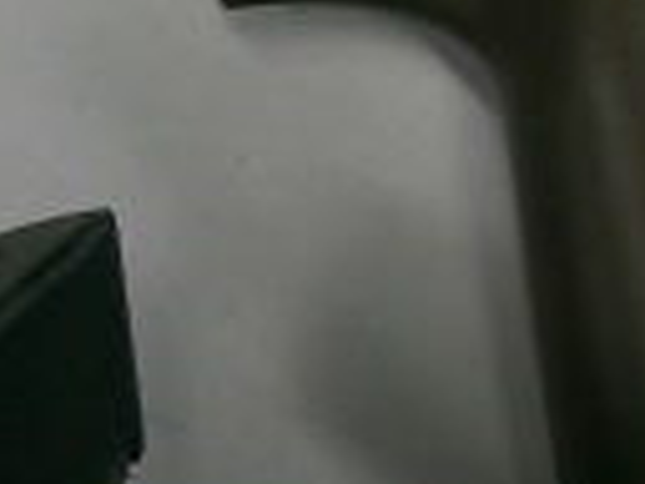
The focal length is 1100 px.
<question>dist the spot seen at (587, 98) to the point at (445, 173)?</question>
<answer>My estimate is 2.1 cm.</answer>
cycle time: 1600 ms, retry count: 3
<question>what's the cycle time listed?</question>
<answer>the cycle time is 1600 ms.</answer>
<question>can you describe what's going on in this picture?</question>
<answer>it's a dim, blurry close-up of a plain surface with soft shadows on it. a dark angular shape pokes in from the left, and a bigger dark curved shape runs along the top and down the right side. nothing seems to be held between them.</answer>
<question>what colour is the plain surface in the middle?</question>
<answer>it's a light grey.</answer>
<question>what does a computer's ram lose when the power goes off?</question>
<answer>it loses whatever data was stored in it, since ram is volatile.</answer>
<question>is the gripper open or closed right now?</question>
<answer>it looks open</answer>
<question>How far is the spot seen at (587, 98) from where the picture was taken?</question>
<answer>Its depth is about 9.6 cm.</answer>
